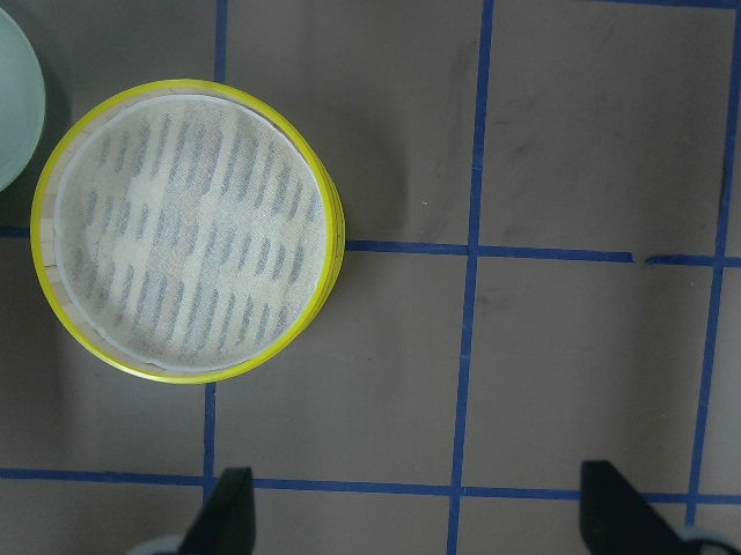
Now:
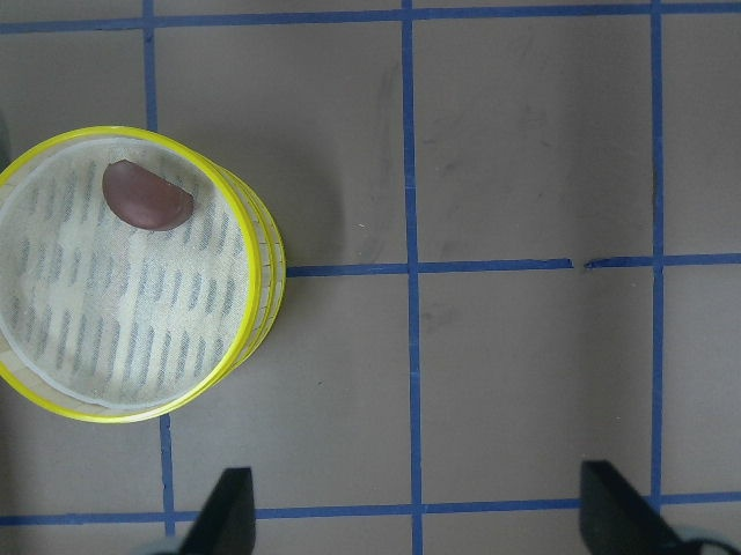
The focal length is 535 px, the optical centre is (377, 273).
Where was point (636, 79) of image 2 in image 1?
[715, 75]
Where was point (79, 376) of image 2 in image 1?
[135, 334]
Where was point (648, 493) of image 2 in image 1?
[685, 491]
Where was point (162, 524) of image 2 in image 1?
[200, 488]
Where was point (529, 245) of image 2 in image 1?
[592, 236]
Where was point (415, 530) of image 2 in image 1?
[452, 511]
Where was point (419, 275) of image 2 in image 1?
[479, 258]
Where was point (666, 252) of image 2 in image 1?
[727, 253]
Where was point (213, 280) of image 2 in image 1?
[283, 247]
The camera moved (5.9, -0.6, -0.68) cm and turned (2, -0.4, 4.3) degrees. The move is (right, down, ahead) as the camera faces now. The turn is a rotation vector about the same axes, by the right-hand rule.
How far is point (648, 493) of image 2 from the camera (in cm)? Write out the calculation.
Same point in image 1: (685, 491)
Lens distortion: small
Corrected for the turn = (685, 491) rotated by (-2, 0.4, -4.3) degrees = (711, 490)
Disparity in x = 711 - 648 = 63 px
Pixels from centre = 711 - 377 = 334 px
Depth = (focal length · move right - pixels from centre · move ahead) / disparity = (535 · 5.9 - 334 · (-0.68)) / 63 = (3156.5 - (-227.12)) / 63 = 3383.62 / 63 = 53.7 cm
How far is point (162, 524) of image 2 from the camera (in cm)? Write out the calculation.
Same point in image 1: (200, 488)
Lens distortion: small
Corrected for the turn = (200, 488) rotated by (-2, 0.4, -4.3) degrees = (219, 522)
Disparity in x = 219 - 162 = 57 px
Pixels from centre = 219 - 377 = -158 px
Depth = (focal length · move right - pixels from centre · move ahead) / disparity = (535 · 5.9 - (-158) · (-0.68)) / 57 = (3156.5 - 107.44) / 57 = 3049.06 / 57 = 53.5 cm
